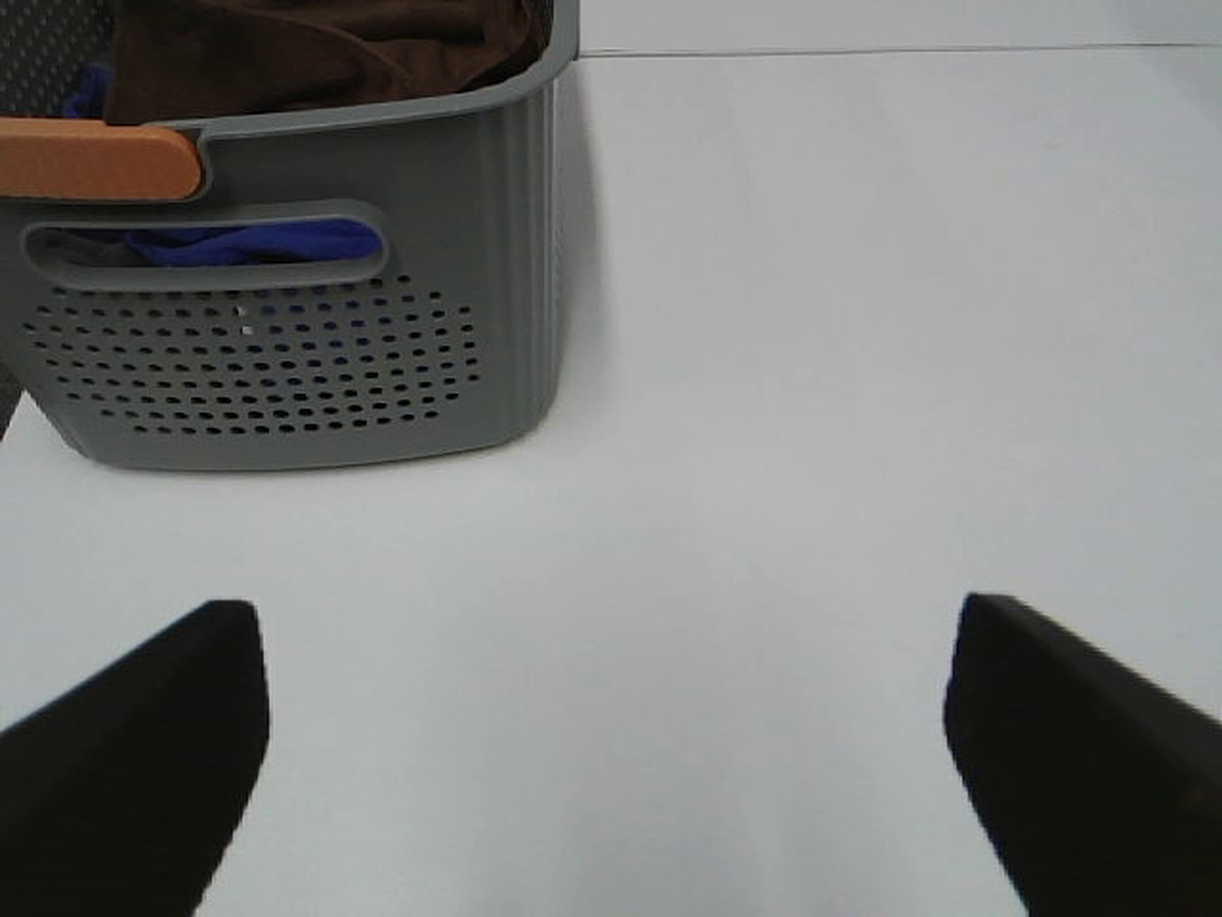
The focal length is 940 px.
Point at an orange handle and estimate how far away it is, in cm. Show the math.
Position in the image: (94, 163)
Endpoints: (99, 202), (102, 120)
Span in the image = √((102 − 99)² + (202 − 120)²) = 82 px
Physical span ≈ 2.6 cm
Distance = focal length × physical span / span in the image = 940 × 2.6 / 82 = 29.8 cm
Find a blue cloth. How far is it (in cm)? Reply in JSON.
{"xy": [247, 245], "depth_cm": 34.9}
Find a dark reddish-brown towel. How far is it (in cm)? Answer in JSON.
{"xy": [325, 41], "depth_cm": 44.7}
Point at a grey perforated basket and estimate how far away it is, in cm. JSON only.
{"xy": [287, 342], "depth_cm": 37.1}
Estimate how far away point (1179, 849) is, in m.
0.08
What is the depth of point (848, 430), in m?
0.47
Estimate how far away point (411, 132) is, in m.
0.30
